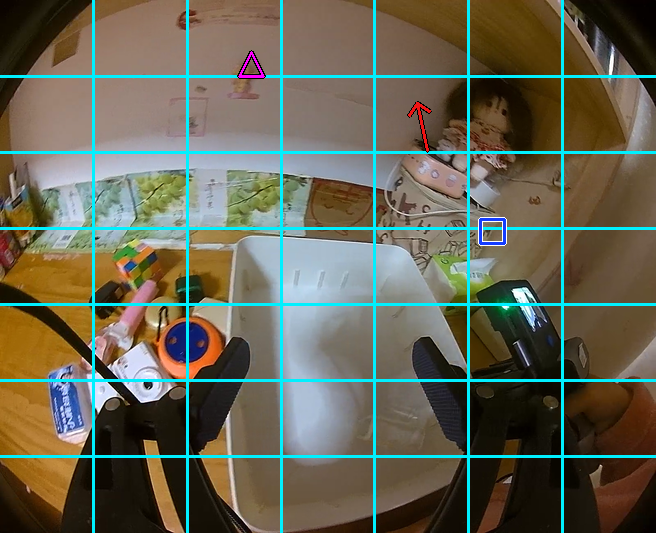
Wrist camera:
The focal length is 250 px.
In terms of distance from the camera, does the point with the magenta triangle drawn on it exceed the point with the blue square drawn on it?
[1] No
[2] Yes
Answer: 1
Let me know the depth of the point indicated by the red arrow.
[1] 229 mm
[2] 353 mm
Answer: 2
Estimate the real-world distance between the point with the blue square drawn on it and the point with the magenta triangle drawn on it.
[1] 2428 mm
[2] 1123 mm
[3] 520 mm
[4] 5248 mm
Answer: 3
